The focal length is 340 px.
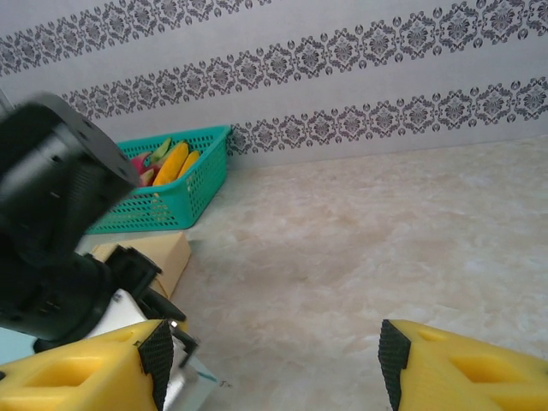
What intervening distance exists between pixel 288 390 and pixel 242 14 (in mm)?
583

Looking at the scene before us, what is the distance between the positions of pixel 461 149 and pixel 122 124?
71.4 centimetres

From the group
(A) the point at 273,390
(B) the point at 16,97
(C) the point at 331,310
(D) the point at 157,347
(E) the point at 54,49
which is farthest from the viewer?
(B) the point at 16,97

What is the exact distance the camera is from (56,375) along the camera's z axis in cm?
6.8

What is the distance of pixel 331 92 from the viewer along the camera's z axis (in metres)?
0.625

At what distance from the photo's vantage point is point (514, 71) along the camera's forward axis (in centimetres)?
53.8

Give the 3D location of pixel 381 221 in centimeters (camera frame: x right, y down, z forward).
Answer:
(15.5, 1.8, 48.7)

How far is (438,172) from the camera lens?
561mm

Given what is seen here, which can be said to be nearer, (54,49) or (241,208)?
(241,208)

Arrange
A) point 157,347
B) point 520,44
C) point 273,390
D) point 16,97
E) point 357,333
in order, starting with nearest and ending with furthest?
point 157,347 < point 273,390 < point 357,333 < point 520,44 < point 16,97

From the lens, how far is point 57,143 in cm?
16.2

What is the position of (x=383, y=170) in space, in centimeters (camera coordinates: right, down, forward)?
(19.7, -6.9, 60.8)

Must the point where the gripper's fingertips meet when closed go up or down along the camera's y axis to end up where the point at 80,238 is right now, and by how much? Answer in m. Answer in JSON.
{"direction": "up", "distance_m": 0.019}

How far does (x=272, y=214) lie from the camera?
1.873 feet

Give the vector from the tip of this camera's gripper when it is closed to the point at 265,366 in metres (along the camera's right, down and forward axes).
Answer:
(-0.010, 0.122, 0.241)

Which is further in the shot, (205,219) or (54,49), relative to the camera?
(54,49)

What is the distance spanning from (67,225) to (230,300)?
0.276 m

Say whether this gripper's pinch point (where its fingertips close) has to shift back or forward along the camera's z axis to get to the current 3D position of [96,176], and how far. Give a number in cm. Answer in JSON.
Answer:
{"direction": "forward", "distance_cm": 7.5}

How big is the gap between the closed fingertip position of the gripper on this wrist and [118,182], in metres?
0.126

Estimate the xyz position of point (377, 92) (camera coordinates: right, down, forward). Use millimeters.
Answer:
(186, -210, 605)

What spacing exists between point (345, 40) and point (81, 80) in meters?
0.566

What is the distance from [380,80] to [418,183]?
19.8 cm

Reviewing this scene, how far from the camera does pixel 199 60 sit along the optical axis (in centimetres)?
64.8

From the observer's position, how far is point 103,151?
0.182 m

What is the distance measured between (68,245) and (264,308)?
260 mm

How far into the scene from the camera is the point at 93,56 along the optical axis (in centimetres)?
69.2

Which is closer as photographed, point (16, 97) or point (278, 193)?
point (278, 193)
